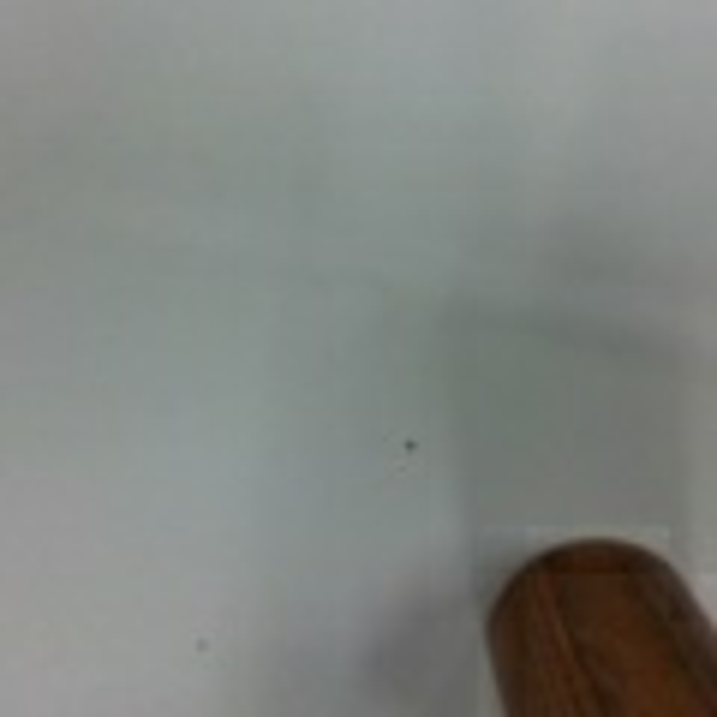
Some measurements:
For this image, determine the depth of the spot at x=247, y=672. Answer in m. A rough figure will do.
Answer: about 0.38 m
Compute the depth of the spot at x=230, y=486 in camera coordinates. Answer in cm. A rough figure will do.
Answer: about 36 cm
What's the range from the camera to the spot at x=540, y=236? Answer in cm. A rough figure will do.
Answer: about 33 cm
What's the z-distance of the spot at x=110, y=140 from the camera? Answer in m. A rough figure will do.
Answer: about 0.31 m
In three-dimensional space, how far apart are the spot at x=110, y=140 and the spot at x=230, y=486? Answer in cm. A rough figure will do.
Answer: about 14 cm
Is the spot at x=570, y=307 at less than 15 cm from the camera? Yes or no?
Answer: no
